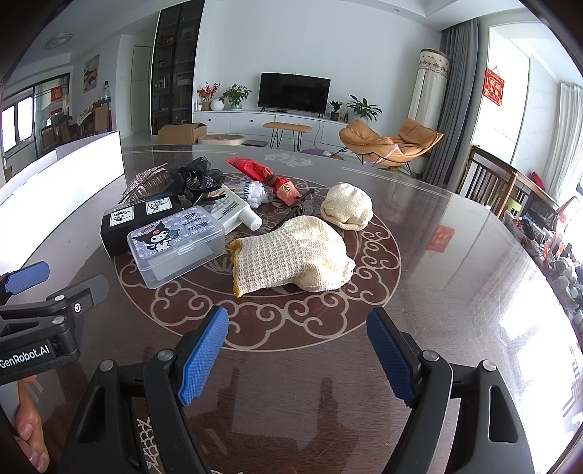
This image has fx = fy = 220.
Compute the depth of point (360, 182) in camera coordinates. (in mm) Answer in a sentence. The depth of point (360, 182) is 447 millimetres.
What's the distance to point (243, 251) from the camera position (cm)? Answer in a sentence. Looking through the camera, point (243, 251) is about 18.4 centimetres away.
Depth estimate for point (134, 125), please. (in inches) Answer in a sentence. The distance from the camera to point (134, 125) is 120.2 inches.
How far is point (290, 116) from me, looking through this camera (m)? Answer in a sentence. In this image, the depth of point (290, 116) is roughly 2.423 metres.
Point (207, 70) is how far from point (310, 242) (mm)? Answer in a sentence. The segment joining point (310, 242) and point (207, 70) has a length of 3430 millimetres.
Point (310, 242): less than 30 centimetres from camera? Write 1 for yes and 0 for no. 1
